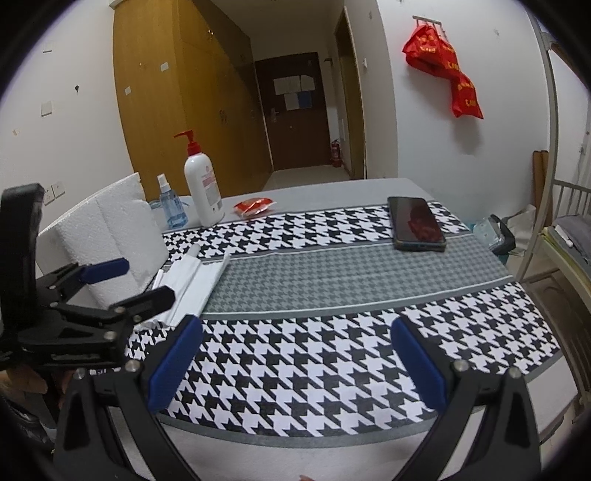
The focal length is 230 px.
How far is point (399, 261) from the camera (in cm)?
26.3
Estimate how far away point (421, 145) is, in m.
1.081
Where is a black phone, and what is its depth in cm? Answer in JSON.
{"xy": [415, 228], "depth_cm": 29.8}
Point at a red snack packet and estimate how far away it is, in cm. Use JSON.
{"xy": [249, 207], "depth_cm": 41.9}
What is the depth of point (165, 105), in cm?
108.9
